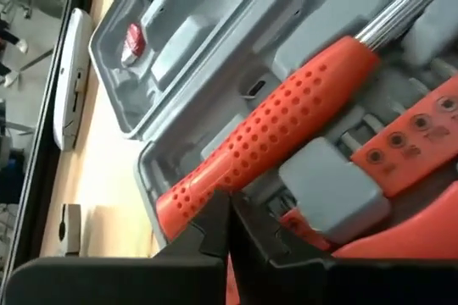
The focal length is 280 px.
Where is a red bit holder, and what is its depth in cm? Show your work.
Pixel: (412, 136)
Edge pixels: (409, 109), (448, 160)
Apparent span = sqrt((448 - 409)^2 + (160 - 109)^2) = 64 px
Physical span ≈ 1.8 cm
Distance from the camera = focal length * physical span / apparent span = 280 * 1.8 / 64 = 7.9 cm
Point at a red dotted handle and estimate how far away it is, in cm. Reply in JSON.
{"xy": [268, 136], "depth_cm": 10.4}
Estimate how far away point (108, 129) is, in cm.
22.9
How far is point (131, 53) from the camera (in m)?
0.21
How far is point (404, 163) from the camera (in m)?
0.08
